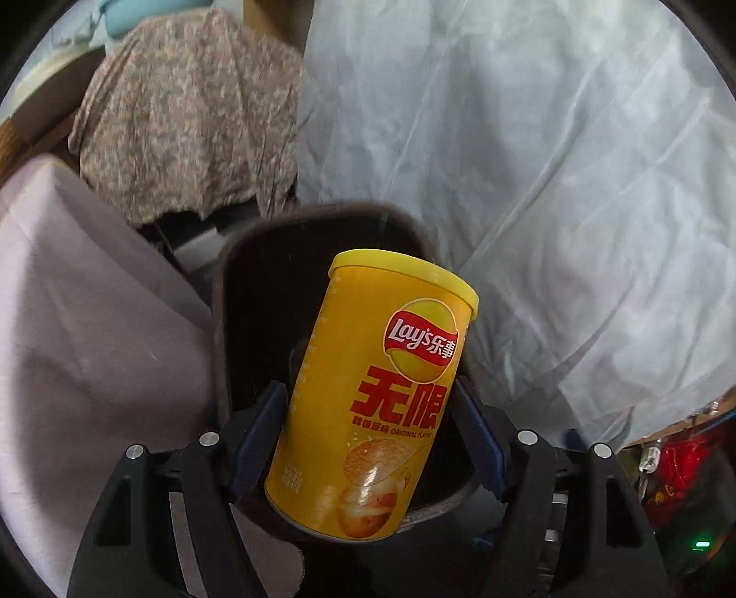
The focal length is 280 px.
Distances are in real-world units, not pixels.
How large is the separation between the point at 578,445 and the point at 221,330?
0.984 ft

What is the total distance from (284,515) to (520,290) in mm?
247

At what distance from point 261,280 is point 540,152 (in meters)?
0.314

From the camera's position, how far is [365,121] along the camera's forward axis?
0.324m

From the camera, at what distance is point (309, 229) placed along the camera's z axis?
0.288 meters

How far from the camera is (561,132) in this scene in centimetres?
14.4

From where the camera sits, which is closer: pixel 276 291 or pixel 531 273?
pixel 531 273

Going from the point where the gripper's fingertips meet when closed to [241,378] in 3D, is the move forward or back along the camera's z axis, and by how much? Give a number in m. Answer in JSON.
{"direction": "forward", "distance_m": 0.110}

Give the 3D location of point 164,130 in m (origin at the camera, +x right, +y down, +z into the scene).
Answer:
(-0.444, -0.386, 0.395)

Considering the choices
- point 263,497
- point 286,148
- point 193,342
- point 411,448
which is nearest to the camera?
point 411,448

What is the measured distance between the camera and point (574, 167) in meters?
0.149

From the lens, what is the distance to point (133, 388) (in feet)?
0.356

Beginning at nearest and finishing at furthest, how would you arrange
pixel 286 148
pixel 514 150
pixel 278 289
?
pixel 514 150, pixel 278 289, pixel 286 148

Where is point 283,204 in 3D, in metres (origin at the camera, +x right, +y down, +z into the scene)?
(-0.261, -0.314, 0.785)

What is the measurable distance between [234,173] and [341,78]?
1.429 feet

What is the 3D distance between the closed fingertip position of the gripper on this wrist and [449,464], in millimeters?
151

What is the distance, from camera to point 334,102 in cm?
34.3

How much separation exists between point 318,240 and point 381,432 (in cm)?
25.3

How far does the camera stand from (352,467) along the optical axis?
0.083m

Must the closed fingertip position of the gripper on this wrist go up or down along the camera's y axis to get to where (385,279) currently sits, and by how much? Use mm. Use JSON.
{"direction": "up", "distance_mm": 45}

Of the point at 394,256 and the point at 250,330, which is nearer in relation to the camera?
the point at 394,256

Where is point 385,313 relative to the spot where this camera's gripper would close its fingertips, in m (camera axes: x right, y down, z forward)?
(0.006, -0.033, -0.035)

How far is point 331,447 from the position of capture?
86 millimetres

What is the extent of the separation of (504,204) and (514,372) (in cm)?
17.6

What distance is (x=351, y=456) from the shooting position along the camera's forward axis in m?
0.084

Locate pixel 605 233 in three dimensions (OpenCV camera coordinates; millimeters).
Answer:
(172, -55, 146)
